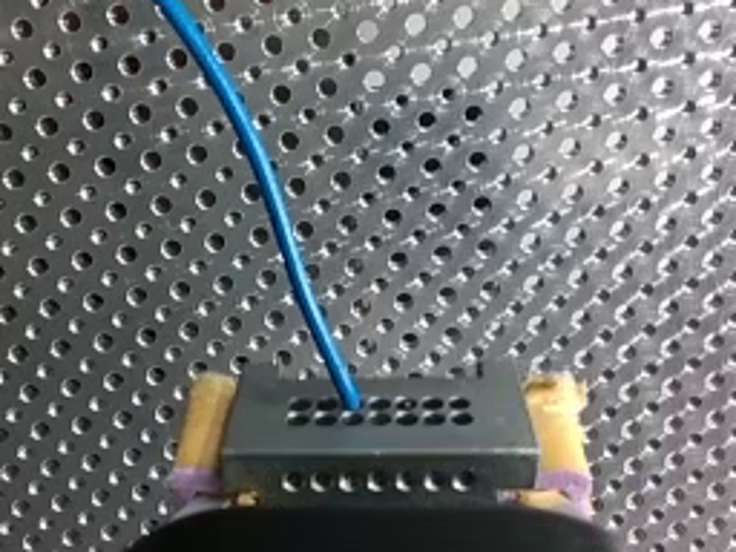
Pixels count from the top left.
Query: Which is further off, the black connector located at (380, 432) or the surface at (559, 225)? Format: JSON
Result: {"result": "surface at (559, 225)"}
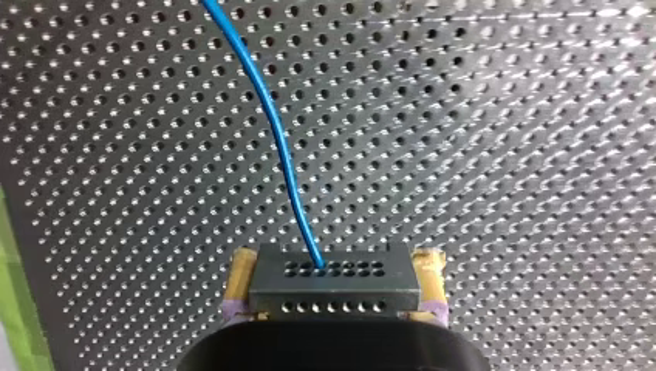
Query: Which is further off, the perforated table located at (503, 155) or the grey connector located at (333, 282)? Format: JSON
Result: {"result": "perforated table"}
